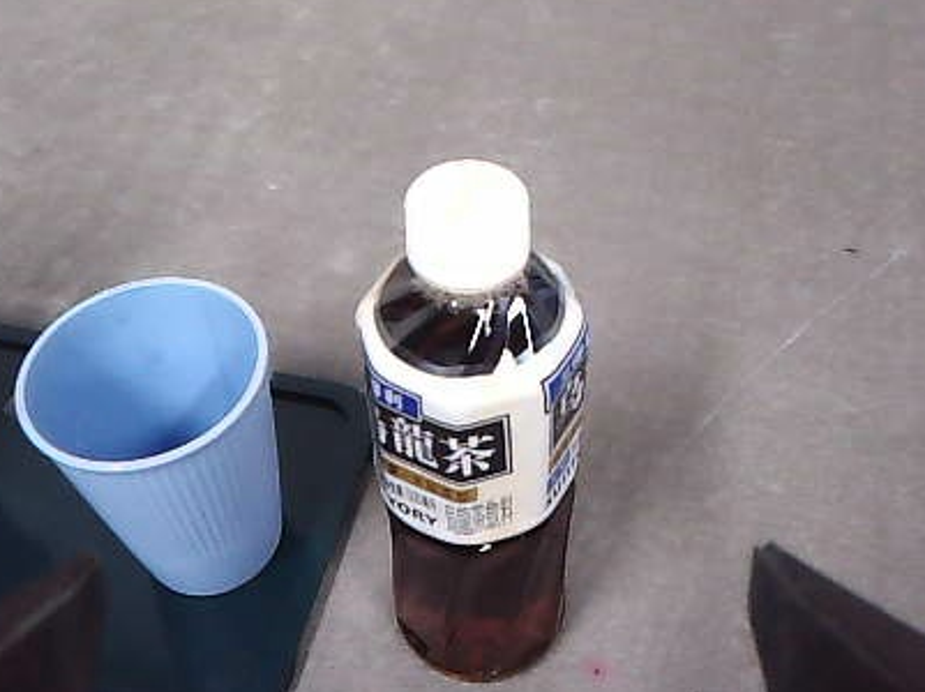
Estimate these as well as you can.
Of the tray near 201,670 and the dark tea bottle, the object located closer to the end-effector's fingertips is the dark tea bottle.
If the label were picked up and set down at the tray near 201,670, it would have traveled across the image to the left.
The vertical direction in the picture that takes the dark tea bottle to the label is down.
